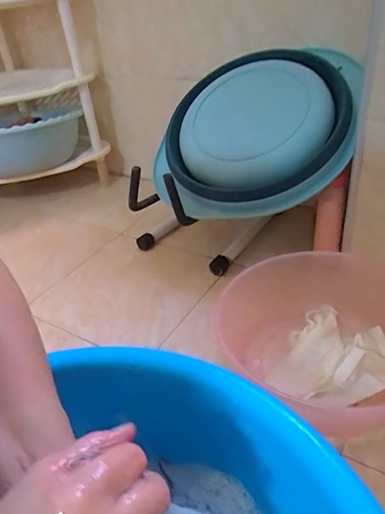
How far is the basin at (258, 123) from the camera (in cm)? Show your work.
Edge pixels: (156, 151), (354, 151)
Actual span ≈ 36.4 cm
Apparent span = 354 - 156 = 198 px
Focal length ≈ 400 px
Distance = focal length * actual span / apparent span = 400 * 36.4 / 198 = 73.5 cm
